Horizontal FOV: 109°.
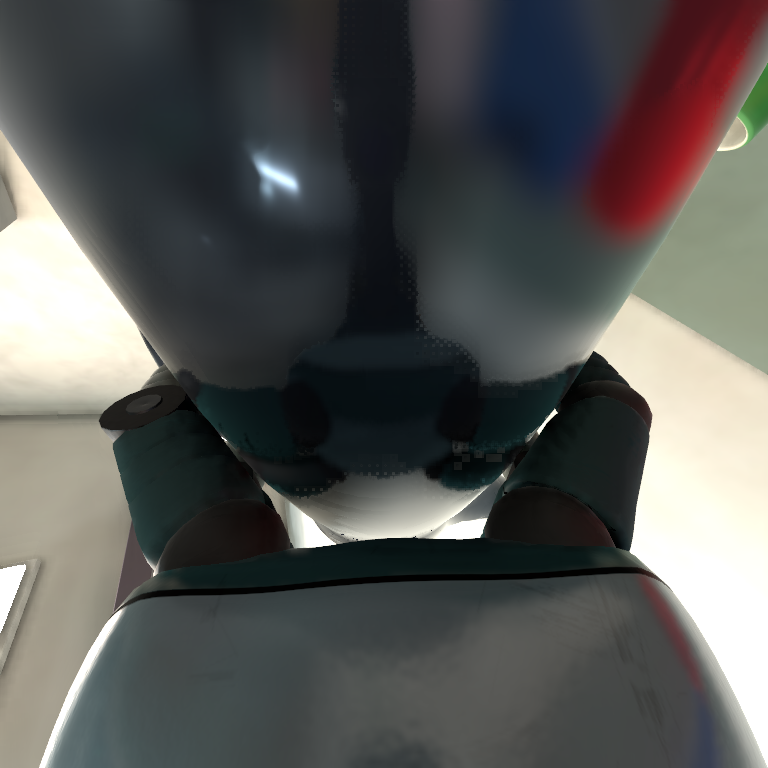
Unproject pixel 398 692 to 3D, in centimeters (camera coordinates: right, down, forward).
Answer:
(0.1, 2.7, 2.3)

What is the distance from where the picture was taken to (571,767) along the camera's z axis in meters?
0.020

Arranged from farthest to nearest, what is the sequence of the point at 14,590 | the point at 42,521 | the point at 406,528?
the point at 42,521, the point at 14,590, the point at 406,528

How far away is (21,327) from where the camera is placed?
1.159 m

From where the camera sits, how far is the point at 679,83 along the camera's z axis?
0.023 metres

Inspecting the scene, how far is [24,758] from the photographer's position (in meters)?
0.852

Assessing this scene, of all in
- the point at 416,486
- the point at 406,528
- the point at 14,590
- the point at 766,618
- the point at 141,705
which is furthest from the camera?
the point at 14,590

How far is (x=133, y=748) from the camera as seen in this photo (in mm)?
23

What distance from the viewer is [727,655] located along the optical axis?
0.254m

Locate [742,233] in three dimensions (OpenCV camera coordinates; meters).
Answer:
(0.338, -0.142, 0.253)

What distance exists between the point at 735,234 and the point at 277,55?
1.426 feet

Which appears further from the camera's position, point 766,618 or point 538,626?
point 766,618

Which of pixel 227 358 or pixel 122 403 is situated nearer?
pixel 227 358

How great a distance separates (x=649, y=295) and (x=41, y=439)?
7.877 feet

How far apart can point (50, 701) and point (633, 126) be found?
1867 millimetres

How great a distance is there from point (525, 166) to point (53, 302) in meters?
1.820

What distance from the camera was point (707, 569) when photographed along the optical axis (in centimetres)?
26.6

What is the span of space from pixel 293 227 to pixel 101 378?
2.077m

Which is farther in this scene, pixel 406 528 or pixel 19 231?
pixel 19 231

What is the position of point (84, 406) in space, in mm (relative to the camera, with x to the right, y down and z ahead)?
(-1709, 128, 1535)

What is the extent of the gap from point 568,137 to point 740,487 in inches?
16.07

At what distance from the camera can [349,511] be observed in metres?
0.069

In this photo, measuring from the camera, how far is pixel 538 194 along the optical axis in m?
0.025
